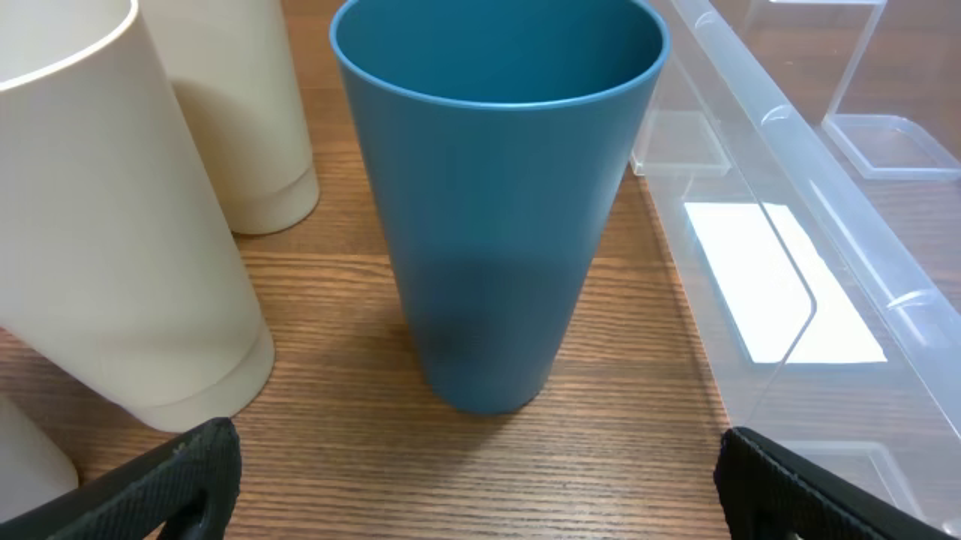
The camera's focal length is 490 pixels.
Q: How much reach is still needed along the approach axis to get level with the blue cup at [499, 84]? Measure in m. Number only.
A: 0.12
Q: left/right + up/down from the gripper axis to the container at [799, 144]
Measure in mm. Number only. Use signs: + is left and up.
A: -104, 40
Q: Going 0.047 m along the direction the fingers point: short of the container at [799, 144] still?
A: yes
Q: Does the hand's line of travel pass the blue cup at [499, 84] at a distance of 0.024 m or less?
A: no
